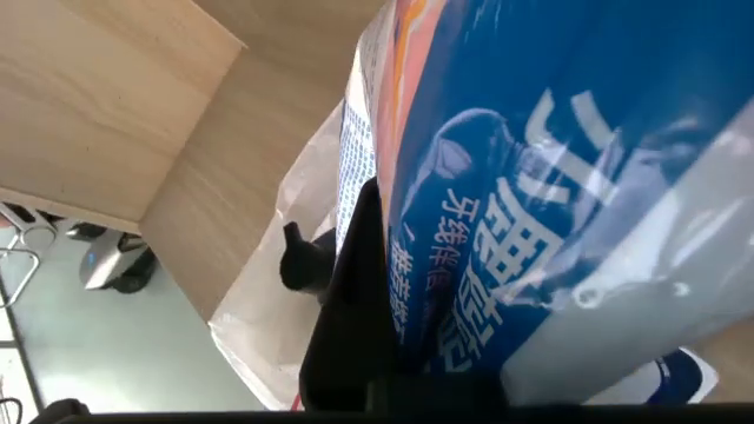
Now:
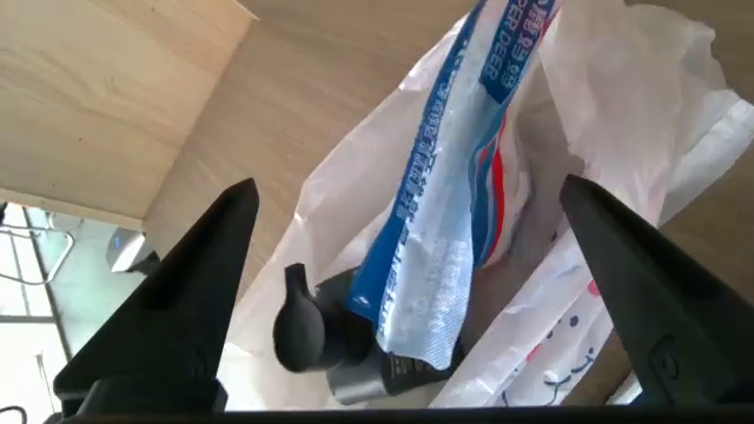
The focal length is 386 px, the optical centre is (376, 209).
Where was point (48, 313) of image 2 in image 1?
[9, 338]
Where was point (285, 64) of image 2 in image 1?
[272, 85]
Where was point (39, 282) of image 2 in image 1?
[1, 305]
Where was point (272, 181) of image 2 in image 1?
[262, 183]
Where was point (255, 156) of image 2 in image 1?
[245, 162]
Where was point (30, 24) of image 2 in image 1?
[52, 49]
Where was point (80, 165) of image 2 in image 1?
[85, 172]
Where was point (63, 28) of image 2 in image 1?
[79, 53]
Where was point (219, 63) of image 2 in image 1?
[212, 83]
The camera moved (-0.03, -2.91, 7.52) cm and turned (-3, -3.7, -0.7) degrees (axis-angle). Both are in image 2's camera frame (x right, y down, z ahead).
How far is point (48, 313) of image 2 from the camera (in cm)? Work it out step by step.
Same point in image 1: (9, 338)
Lens distortion: small
With the camera's turn undone = (9, 338) rotated by (3, 3.7, 0.7) degrees = (57, 305)
Disparity in x = 57 - 48 = 9 px, too small to triangulate
Depth ≈ 227.9 cm
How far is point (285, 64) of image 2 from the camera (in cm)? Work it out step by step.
Same point in image 1: (272, 85)
Lens distortion: small
With the camera's turn undone = (272, 85) rotated by (3, 3.7, 0.7) degrees = (298, 63)
Disparity in x = 298 - 285 = 13 px
Pixels from centre = 298 - 376 = -78 px
Depth = (focal length × move right - pixels from centre × move ahead) / disparity = (386 × (-0.03) - (-78) × 7.52) / 13 = (-11.58 - (-586.56)) / 13 = 574.98 / 13 = 44.2 cm
